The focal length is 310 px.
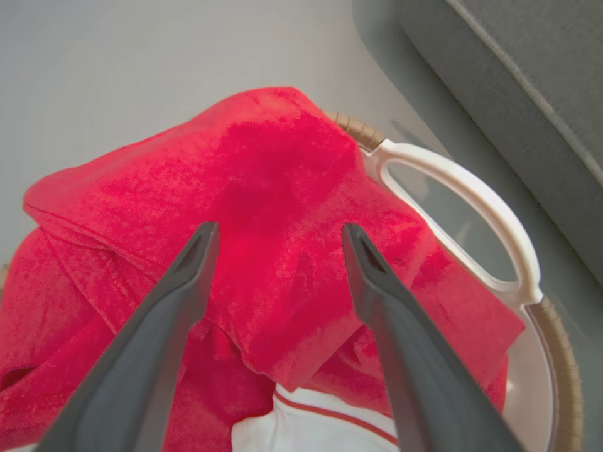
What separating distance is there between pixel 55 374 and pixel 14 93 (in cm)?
29.5

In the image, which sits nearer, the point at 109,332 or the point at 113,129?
the point at 109,332

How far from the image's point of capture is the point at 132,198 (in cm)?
11.6

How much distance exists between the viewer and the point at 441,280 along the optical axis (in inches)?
5.97

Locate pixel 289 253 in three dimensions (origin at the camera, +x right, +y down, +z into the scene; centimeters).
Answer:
(-0.5, 1.2, 14.1)

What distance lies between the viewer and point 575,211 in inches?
12.48

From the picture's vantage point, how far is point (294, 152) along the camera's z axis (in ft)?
0.48

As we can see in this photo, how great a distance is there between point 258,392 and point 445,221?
28.6cm

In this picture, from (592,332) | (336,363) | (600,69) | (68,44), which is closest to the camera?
(336,363)

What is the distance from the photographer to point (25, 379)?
3.81 inches

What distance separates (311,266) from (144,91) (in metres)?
0.27

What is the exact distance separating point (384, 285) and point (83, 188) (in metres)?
0.12

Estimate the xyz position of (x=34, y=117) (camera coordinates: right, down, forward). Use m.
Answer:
(-0.246, -0.100, 0.252)

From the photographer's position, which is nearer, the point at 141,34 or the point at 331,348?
the point at 331,348

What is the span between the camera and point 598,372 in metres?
0.37

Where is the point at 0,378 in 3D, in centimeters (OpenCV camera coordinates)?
(-10.5, 5.4, 9.5)

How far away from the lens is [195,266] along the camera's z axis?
0.274ft

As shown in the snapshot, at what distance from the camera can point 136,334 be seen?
0.209ft

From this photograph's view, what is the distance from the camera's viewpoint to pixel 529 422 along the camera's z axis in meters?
0.17

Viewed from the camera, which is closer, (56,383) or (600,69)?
(56,383)

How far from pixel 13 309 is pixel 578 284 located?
52.6 centimetres

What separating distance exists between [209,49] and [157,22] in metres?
0.07

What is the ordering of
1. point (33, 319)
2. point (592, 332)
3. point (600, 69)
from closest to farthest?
point (33, 319) < point (600, 69) < point (592, 332)
